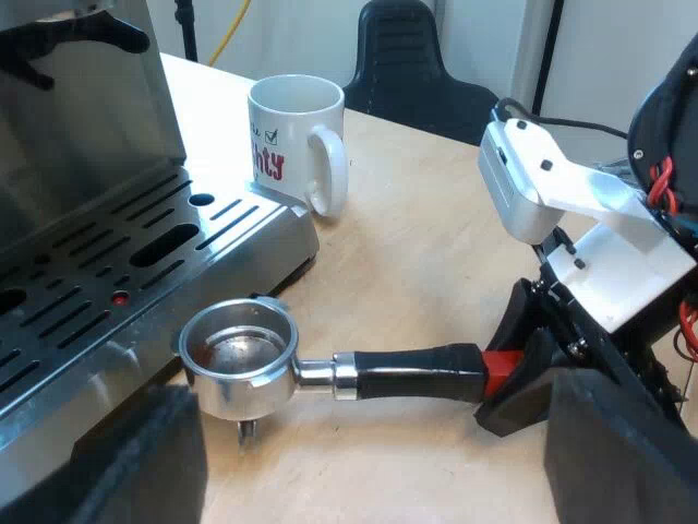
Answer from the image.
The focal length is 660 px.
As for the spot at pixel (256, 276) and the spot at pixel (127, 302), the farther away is the spot at pixel (256, 276).
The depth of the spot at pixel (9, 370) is 35 cm.
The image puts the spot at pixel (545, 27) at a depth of 135 cm.
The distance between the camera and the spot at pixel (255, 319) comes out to 37 cm.
